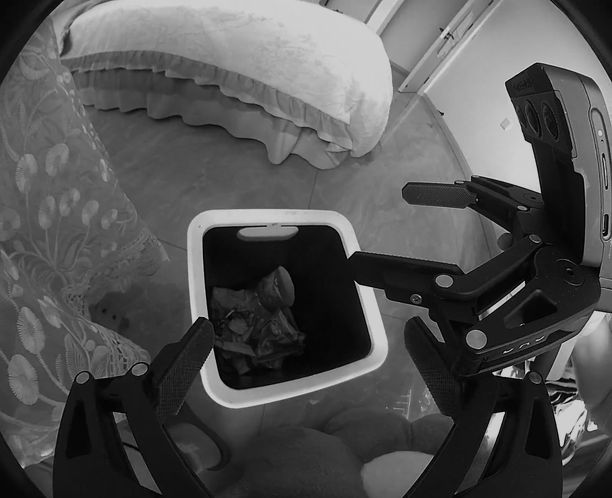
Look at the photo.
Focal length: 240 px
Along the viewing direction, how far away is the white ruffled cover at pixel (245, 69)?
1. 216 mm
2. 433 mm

2.

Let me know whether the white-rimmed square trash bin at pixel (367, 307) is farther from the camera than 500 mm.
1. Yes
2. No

2.

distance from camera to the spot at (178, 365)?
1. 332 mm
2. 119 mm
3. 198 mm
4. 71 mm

4.

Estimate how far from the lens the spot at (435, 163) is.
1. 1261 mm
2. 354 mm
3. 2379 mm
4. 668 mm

1.

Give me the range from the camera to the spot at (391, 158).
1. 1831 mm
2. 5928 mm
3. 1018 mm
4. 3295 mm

3.

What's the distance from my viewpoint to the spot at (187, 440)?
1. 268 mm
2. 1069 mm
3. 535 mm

1.

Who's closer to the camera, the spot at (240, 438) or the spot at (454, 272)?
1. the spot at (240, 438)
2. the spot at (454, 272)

2.

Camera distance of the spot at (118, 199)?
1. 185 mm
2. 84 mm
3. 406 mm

1.

